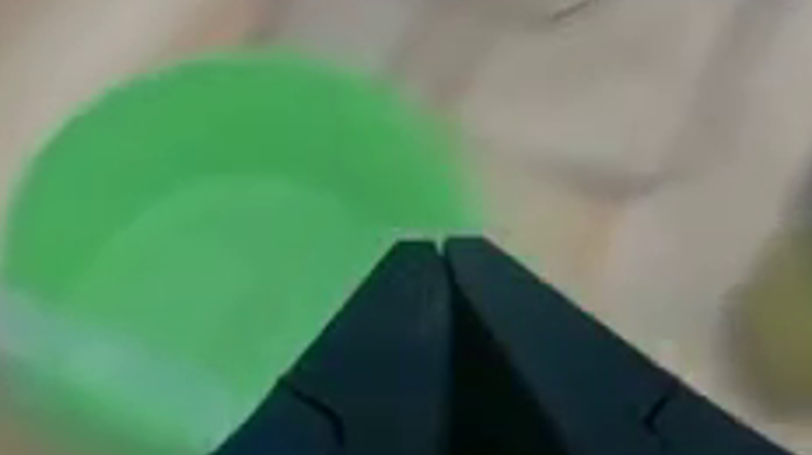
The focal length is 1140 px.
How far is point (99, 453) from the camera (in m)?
0.25
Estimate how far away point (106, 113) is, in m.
0.31
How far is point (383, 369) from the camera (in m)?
0.08
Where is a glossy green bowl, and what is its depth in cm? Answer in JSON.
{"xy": [229, 183], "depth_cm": 33.8}
